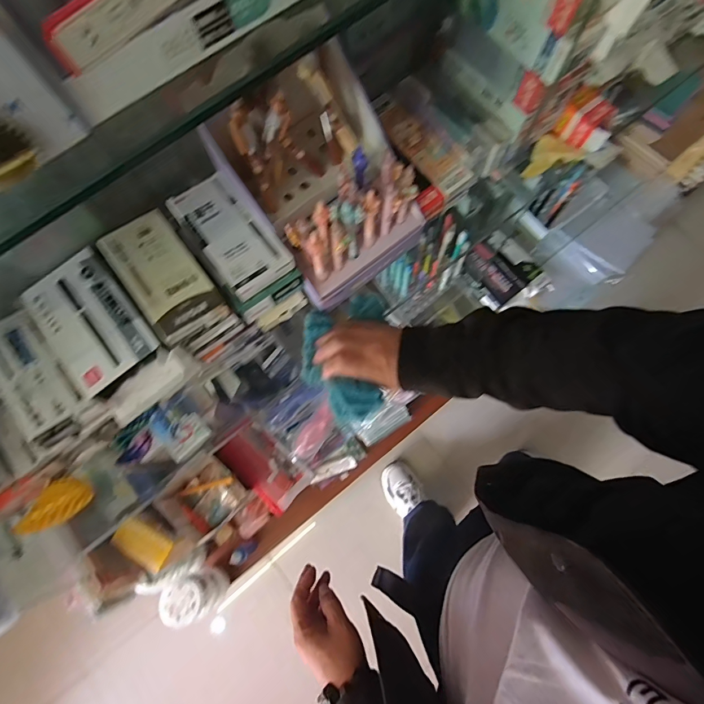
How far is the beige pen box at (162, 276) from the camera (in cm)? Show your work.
Endpoints: (121, 226), (188, 321)
Real size ≈ 12.6 cm
Size in pixels = √((188 − 121)² + (321 − 226)²) = 116 px
Focal length ≈ 400 px
Distance from the camera = focal length × real size ÷ size in pixels = 400 × 12.6 ÷ 116 = 43.4 cm
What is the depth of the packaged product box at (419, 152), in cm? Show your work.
Endpoints: (377, 98), (466, 187)
Real size ≈ 17.0 cm
Size in pixels = √((466 − 377)² + (187 − 98)²) = 126 px
Distance from the camera = focal length × real size ÷ size in pixels = 400 × 17.0 ÷ 126 = 54.0 cm
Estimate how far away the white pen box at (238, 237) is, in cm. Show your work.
Endpoints: (194, 186), (268, 286)
Real size ≈ 13.8 cm
Size in pixels = √((268 − 194)² + (286 − 186)²) = 124 px
Distance from the camera = focal length × real size ÷ size in pixels = 400 × 13.8 ÷ 124 = 44.5 cm
